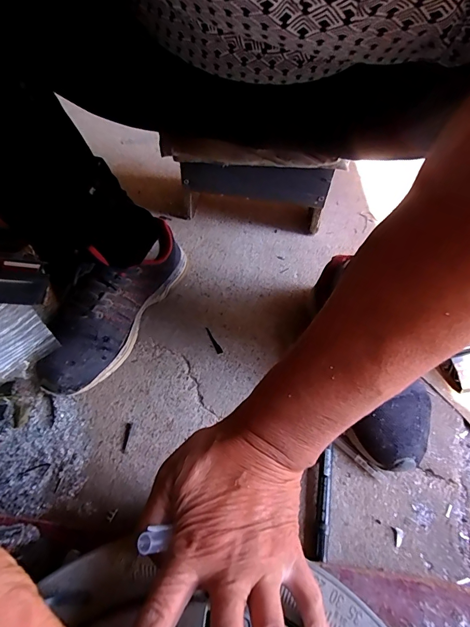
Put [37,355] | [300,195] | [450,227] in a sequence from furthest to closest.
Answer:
[300,195], [37,355], [450,227]

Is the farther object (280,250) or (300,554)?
(280,250)

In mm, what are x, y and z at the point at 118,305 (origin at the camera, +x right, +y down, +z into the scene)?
(-148, -10, 473)

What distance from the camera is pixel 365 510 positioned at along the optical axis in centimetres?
39.1

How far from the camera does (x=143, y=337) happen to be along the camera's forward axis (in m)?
0.521

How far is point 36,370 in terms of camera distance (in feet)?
1.467

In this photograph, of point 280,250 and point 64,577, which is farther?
point 280,250

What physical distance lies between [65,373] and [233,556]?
0.965 feet

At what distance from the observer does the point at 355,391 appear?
9.36 inches

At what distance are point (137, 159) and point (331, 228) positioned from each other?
0.457m

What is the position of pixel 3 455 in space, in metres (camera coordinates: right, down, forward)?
(-0.253, 0.156, 0.408)

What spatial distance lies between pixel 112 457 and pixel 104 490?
0.116 ft

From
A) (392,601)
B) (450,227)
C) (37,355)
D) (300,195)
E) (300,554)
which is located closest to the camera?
(450,227)

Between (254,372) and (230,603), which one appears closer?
(230,603)

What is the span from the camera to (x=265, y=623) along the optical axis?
0.707 ft

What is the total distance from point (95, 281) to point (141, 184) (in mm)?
387

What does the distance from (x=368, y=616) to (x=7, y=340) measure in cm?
43.6

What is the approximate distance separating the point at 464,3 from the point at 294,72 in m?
0.143

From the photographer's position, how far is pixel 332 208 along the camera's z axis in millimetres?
752

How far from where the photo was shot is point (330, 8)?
7.33 inches

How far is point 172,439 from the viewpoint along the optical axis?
0.433 meters

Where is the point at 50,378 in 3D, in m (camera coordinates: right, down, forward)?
(-0.216, 0.076, 0.437)

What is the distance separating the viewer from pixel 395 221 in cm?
23.6
